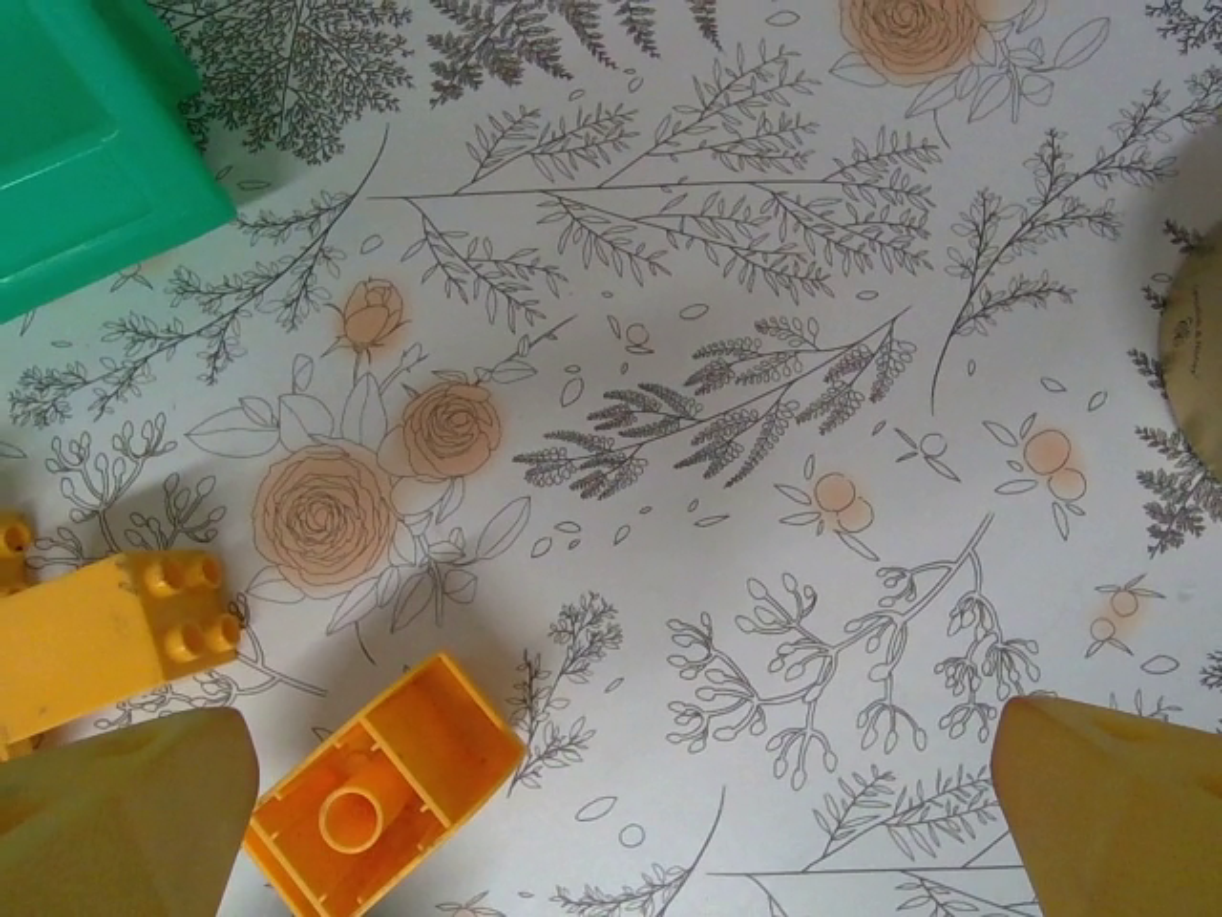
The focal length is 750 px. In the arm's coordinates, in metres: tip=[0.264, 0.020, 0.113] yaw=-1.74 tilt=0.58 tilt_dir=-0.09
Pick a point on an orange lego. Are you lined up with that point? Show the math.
Orange lego: pixel (134, 621)
Going straight down, the gripper lands at: (640, 649)
Offset right in the picture: about -0.113 m
Offset up in the picture: about 0.011 m
Picture right, in the arm's axes = (cos(yaw), sin(yaw)) = (cos(-1.74), sin(-1.74)) = (-0.168, -0.986)
Picture up, in the arm's axes = (-sin(yaw), cos(yaw)) = (0.986, -0.168)
Move = offset right * picture right + offset up * picture up = -0.113 * (-0.168, -0.986) + 0.011 * (0.986, -0.168) = (0.030, 0.110) m
Target = tip + move = (0.264, 0.020) + (0.030, 0.110) = (0.294, 0.130) m
Length of the move = sqrt(0.030^2 + 0.110^2) = 0.114 m
Lined up (within 0.02 m)? 0.114 >= 0.02, so no
